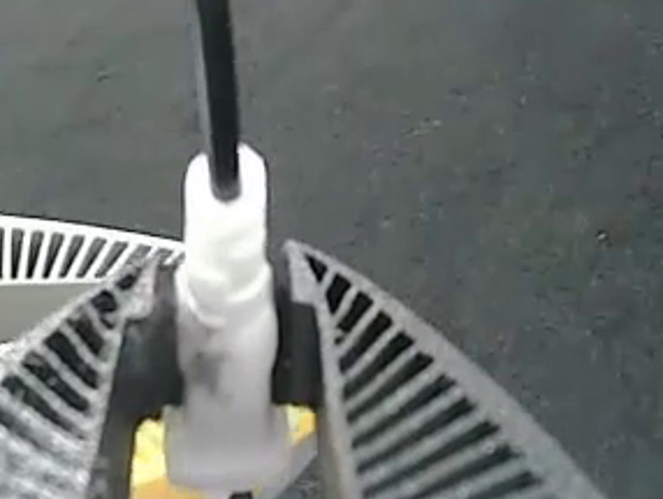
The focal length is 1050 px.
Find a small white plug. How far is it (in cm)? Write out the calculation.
Pixel: (219, 379)
Opposite edges: (176, 327), (277, 318)
Size in the image = sqrt((277 - 176)^2 + (327 - 318)^2) = 101 px
Physical size ≈ 1.2 cm
Distance = focal length * physical size / size in the image = 1050 * 1.2 / 101 = 12.5 cm
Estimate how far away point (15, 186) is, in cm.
37.7
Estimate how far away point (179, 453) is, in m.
0.12
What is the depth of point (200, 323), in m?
0.12
